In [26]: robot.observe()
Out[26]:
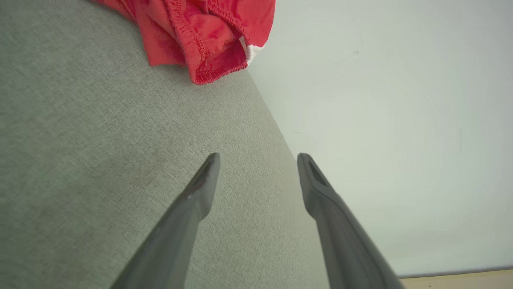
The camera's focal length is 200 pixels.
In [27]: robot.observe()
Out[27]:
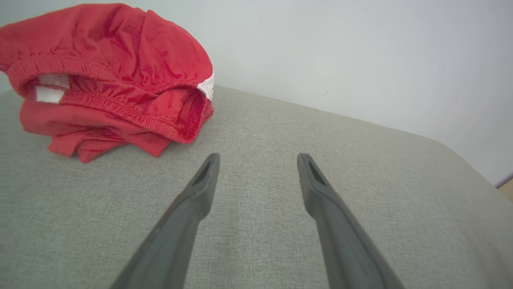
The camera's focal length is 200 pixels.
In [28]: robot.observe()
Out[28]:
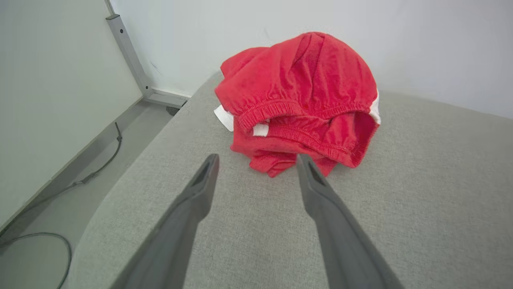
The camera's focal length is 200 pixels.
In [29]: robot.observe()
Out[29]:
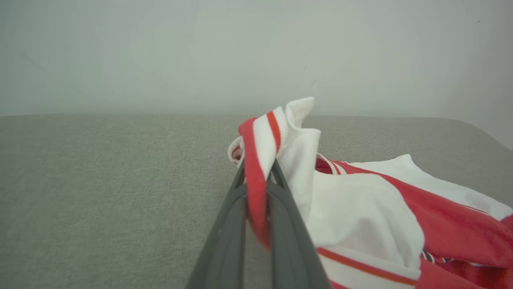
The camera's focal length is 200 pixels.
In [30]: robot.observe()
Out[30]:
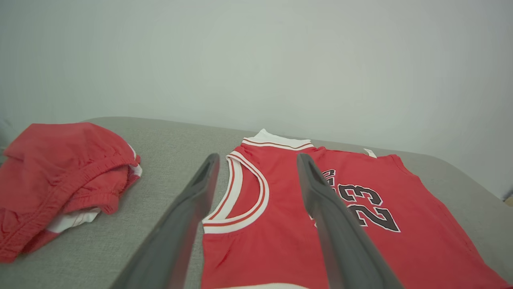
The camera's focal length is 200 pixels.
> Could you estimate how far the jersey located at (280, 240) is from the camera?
About 237 mm.
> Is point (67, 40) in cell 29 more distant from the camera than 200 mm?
Yep.
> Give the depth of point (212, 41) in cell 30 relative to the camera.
About 526 mm.
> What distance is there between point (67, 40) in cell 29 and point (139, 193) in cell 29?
About 350 mm.
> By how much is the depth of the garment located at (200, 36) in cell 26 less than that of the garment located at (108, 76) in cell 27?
26 mm.
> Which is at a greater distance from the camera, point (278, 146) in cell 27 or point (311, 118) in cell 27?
Point (311, 118) in cell 27.
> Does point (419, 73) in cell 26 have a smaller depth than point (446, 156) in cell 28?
Nope.
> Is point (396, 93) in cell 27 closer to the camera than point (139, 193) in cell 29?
Nope.
